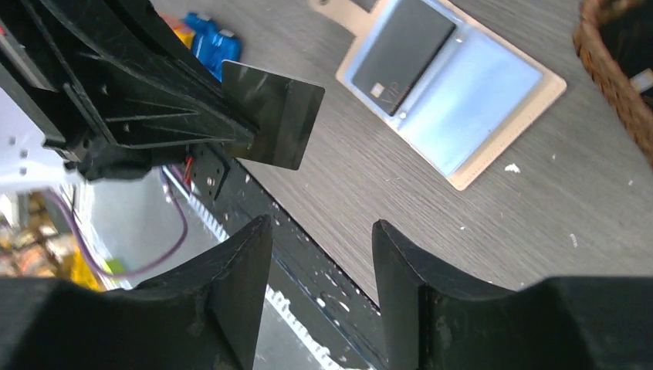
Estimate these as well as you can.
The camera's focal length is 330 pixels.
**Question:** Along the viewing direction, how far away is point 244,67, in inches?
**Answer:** approximately 7.2 in

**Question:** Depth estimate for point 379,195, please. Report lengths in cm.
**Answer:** approximately 32.3 cm

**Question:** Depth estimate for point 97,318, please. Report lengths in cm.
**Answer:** approximately 4.0 cm

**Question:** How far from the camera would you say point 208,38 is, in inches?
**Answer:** approximately 15.1 in

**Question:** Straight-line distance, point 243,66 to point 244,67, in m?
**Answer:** approximately 0.001 m

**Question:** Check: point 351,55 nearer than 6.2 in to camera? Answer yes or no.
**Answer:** no

